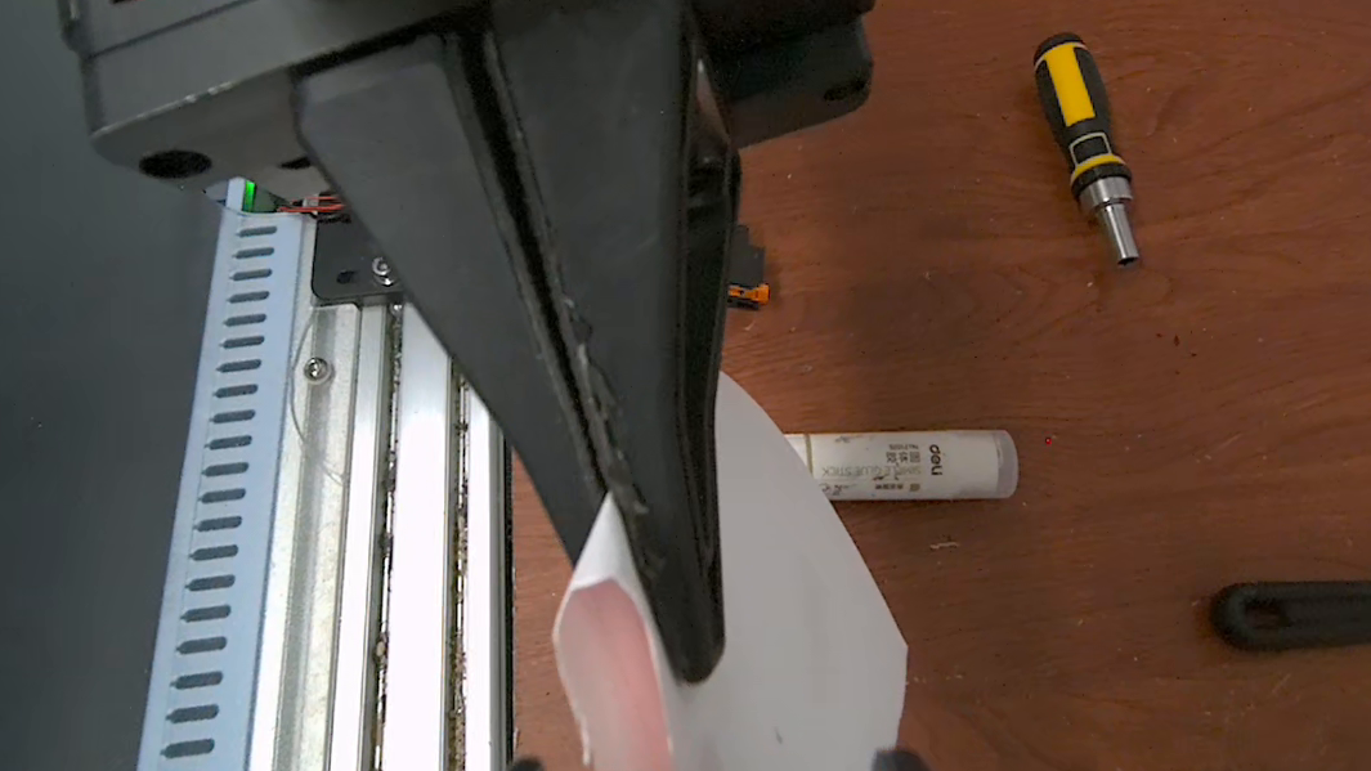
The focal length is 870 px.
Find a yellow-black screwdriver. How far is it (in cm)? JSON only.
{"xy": [1087, 144], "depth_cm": 40.9}
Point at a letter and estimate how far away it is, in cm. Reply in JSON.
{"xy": [783, 734], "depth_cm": 12.4}
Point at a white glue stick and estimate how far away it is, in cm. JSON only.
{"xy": [904, 467], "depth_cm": 34.1}
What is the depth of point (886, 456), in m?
0.342
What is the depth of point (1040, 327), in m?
0.394
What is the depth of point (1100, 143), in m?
0.407
